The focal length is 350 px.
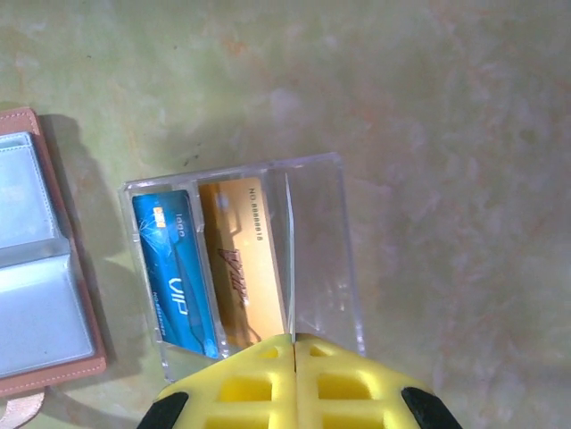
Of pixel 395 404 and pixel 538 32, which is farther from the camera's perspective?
pixel 538 32

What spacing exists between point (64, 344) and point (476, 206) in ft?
0.902

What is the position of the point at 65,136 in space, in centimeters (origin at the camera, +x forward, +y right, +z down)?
(19.8, -12.8, -4.5)

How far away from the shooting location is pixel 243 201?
0.546 feet

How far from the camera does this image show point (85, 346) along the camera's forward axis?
0.204 meters

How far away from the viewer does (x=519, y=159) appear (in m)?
0.236

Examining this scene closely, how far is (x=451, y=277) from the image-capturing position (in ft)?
0.788

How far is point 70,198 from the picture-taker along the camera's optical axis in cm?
20.3

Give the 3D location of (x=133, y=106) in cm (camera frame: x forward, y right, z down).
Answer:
(20.1, -9.0, -6.3)

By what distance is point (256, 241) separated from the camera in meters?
0.167

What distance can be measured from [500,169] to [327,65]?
136mm

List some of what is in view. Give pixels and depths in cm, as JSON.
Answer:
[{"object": "yellowish card", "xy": [238, 267], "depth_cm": 17.7}, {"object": "blue card", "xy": [174, 277], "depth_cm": 18.5}]

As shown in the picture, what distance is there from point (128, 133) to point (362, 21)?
15.7cm

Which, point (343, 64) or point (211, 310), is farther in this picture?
point (343, 64)

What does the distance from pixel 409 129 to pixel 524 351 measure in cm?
18.7

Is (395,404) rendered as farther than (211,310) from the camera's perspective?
No

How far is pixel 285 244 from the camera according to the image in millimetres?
174

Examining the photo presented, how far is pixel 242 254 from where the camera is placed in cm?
17.4
